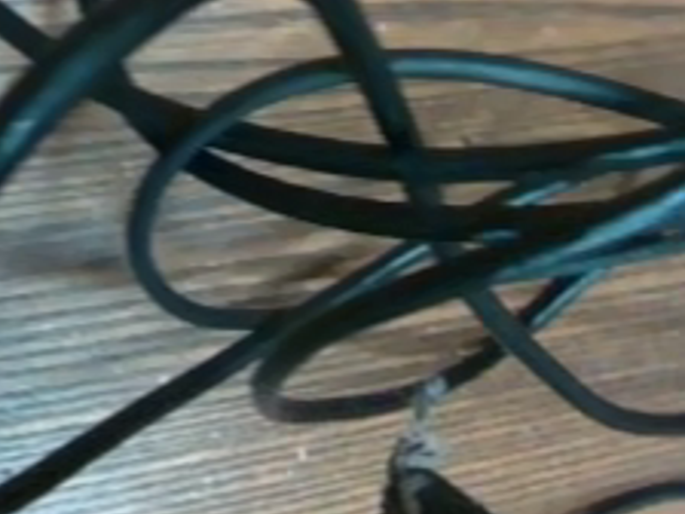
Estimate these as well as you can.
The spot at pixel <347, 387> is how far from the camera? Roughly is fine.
23 centimetres
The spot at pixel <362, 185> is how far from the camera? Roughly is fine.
21 centimetres
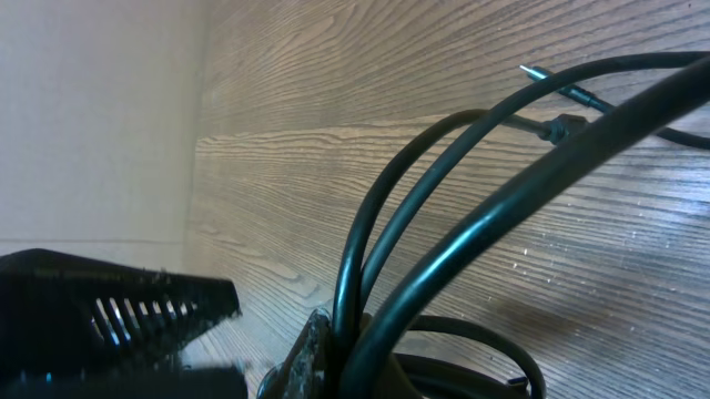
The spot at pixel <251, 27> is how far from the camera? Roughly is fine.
56 centimetres
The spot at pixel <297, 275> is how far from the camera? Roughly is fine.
40 centimetres
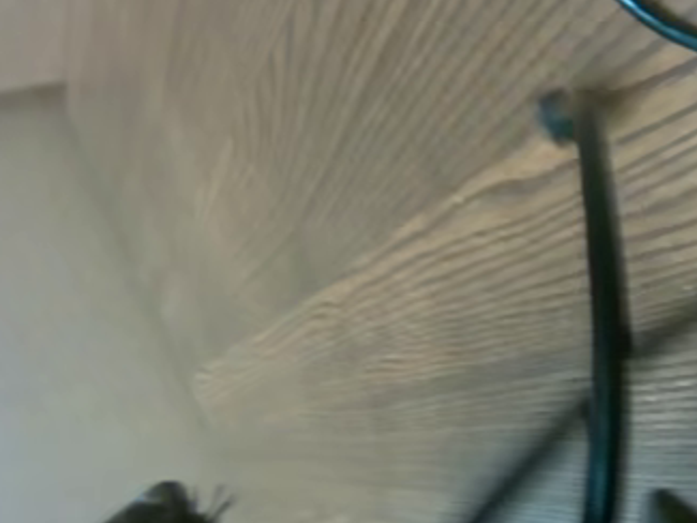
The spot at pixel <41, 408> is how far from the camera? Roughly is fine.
80 centimetres
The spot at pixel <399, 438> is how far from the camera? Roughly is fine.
41 centimetres
